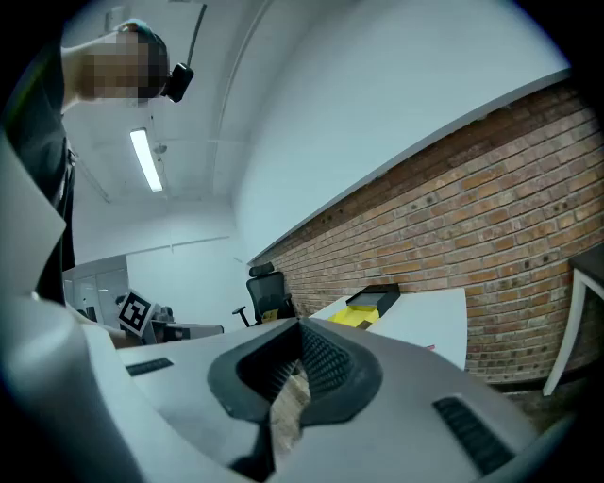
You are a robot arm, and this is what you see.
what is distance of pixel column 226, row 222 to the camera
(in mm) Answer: approx. 2916 millimetres
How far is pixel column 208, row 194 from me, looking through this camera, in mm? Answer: approx. 2828 millimetres
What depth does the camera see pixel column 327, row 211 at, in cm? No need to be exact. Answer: approx. 109 centimetres
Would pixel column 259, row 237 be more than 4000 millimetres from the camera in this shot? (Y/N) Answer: N
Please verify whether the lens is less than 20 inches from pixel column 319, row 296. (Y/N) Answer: N
